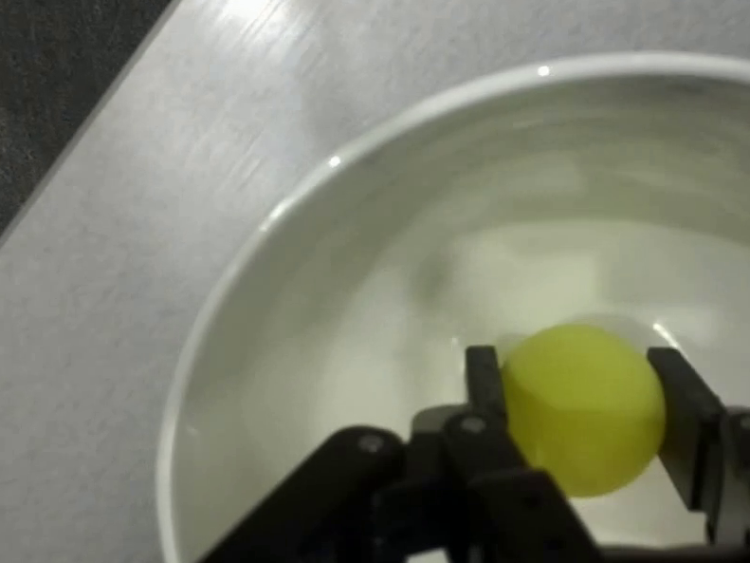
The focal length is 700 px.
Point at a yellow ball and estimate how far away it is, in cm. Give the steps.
Location: (582, 384)
Edge pixels: (536, 333), (633, 479)
Size in pixels = √((633 − 536)² + (479 − 333)²) = 175 px
Actual size ≈ 3.9 cm
Distance = focal length × actual size / size in pixels = 700 × 3.9 / 175 = 15.6 cm
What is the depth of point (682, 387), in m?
0.14
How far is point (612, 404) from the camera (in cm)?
15.2
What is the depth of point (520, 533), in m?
0.09
